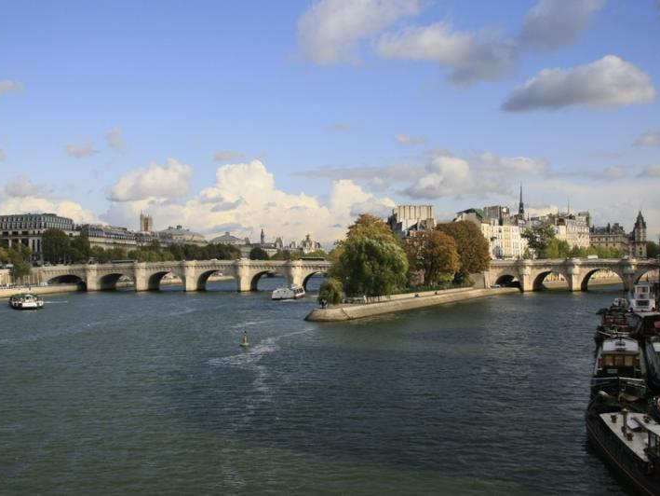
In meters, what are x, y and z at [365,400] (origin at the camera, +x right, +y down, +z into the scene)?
(1.49, 6.41, 31.60)

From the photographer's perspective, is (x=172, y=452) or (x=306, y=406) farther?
(x=306, y=406)

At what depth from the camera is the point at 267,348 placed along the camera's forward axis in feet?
156

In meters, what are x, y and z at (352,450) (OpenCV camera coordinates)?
(0.72, 6.57, 24.34)

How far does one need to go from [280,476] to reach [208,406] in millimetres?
9237

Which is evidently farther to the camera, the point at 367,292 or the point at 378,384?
the point at 367,292

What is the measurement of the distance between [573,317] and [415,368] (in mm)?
32737

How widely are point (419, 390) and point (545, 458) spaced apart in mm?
10563

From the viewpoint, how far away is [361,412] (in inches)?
1160

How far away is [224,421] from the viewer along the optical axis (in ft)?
92.3

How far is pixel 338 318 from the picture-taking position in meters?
63.6

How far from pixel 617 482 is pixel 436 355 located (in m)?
22.4

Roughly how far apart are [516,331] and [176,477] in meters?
39.1

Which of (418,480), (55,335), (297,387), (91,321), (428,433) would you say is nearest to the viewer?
(418,480)

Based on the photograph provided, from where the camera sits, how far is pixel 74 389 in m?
34.8

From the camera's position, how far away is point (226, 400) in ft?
104

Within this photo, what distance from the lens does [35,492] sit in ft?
69.4

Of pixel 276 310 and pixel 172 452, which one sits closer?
pixel 172 452

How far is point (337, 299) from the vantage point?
223 ft

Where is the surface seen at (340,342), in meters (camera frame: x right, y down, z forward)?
(0.68, 6.30, 50.00)

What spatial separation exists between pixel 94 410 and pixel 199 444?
289 inches

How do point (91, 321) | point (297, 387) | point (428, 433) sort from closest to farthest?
point (428, 433) → point (297, 387) → point (91, 321)

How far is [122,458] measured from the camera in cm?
2400
